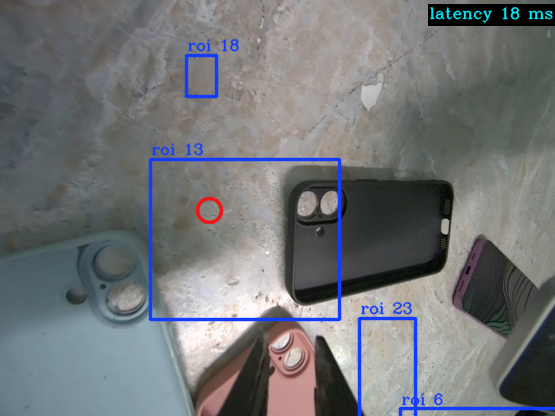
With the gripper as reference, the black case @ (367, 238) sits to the right.
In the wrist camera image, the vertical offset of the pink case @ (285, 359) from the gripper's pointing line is 6.5 cm down.
